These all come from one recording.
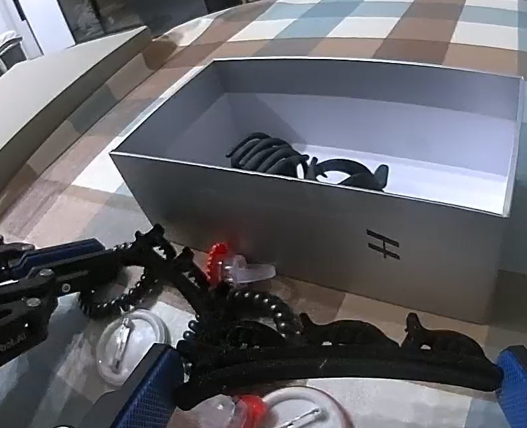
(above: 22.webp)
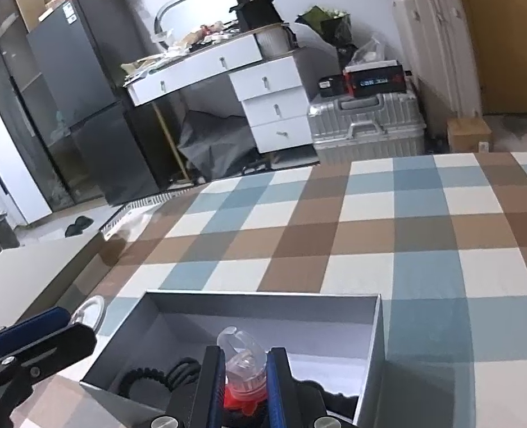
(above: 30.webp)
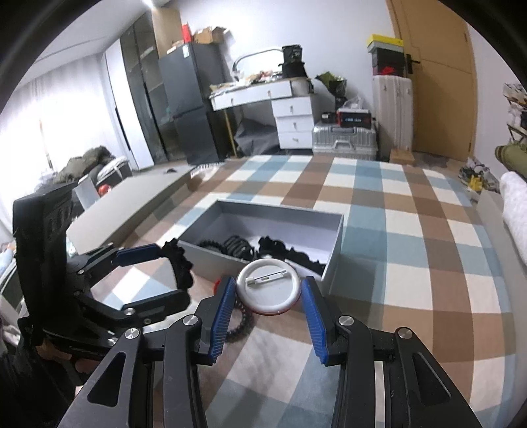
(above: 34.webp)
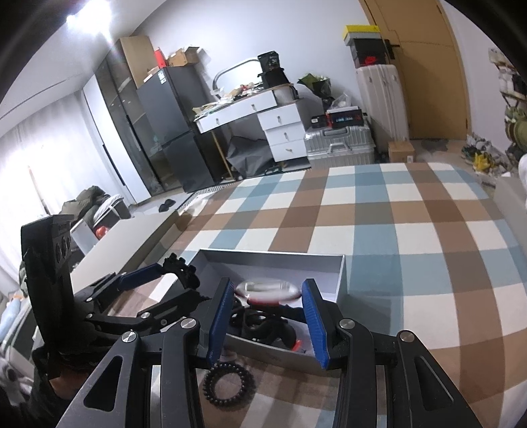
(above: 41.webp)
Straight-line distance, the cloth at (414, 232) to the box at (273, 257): 20 cm.
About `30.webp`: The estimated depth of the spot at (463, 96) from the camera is 132 cm.
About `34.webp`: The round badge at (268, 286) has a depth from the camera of 12 cm.
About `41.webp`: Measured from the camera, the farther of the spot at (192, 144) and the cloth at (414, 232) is the spot at (192, 144).
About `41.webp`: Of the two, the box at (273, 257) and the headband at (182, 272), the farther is the box.
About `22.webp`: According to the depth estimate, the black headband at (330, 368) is 10 cm from the camera.
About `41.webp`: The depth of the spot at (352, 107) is 115 cm.
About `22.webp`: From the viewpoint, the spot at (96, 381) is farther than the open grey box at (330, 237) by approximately 3 cm.
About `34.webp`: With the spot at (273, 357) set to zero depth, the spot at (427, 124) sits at 118 cm.
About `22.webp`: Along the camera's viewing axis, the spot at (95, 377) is 19 cm out.
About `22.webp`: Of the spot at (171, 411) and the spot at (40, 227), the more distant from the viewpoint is the spot at (40, 227).
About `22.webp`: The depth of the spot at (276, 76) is 23 cm.
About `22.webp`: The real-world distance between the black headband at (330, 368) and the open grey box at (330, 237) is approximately 6 cm.
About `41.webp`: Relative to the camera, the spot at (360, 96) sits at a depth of 152 cm.
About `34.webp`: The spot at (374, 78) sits 114 cm from the camera.
